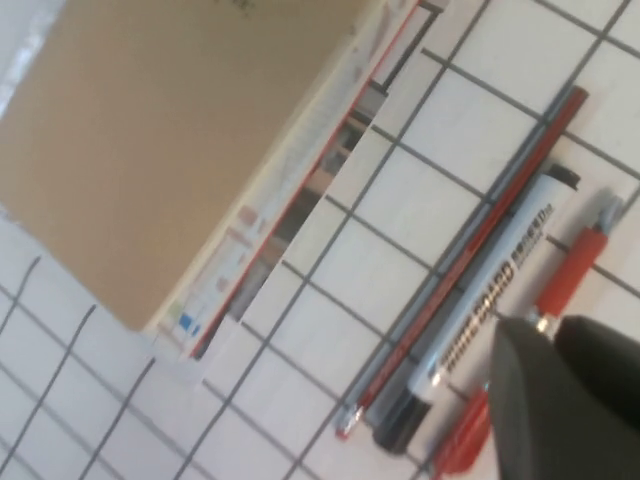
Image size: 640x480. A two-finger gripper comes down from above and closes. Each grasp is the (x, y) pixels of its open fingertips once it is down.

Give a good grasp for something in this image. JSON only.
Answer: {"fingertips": [[436, 290], [509, 337]]}

